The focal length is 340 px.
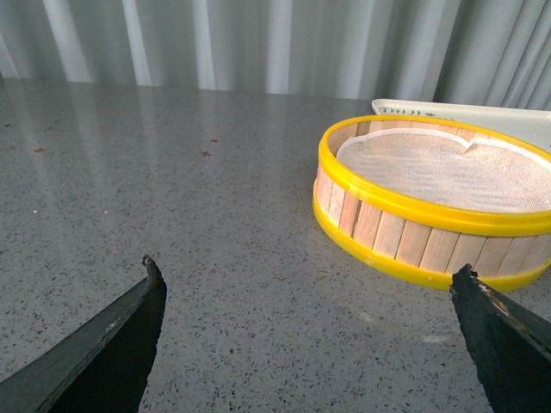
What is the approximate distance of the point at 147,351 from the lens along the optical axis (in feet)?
0.285

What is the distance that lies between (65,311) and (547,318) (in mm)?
326

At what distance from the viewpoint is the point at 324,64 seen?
71.6 centimetres

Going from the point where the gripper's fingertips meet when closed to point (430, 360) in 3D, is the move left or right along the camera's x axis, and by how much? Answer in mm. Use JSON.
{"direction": "right", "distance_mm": 84}

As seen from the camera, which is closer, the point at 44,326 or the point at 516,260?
the point at 44,326

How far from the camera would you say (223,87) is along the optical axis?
29.76 inches

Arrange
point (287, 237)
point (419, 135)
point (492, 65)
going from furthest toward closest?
point (492, 65) > point (419, 135) > point (287, 237)

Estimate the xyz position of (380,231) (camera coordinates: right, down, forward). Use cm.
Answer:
(7.9, 1.5, 25.7)

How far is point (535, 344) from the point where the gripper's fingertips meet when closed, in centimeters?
5.5

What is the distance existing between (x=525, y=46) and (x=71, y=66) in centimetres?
90.9

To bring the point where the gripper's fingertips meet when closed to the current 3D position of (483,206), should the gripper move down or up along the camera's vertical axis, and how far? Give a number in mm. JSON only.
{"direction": "up", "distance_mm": 26}

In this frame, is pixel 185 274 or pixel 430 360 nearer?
pixel 430 360

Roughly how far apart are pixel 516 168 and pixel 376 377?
280 millimetres

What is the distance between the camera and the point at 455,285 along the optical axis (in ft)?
0.323

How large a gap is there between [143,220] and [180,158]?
0.143 m

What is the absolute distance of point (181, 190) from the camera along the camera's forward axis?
1.196ft

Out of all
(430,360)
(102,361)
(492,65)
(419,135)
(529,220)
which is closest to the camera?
(102,361)

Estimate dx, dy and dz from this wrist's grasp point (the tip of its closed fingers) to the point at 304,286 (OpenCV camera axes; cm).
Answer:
(1.2, 3.3, 14.9)

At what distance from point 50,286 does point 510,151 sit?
0.435 meters

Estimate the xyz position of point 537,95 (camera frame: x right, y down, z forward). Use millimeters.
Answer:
(543, -239, 703)

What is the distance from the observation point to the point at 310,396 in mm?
180

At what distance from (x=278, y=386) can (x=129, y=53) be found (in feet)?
2.452

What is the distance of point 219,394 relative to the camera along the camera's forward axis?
0.179 meters

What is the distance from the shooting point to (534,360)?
0.236 ft

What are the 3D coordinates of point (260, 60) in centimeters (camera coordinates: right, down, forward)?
(-3.1, -31.7, 71.7)

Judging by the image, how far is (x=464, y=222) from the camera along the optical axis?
0.734 ft

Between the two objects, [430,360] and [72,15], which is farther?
[72,15]
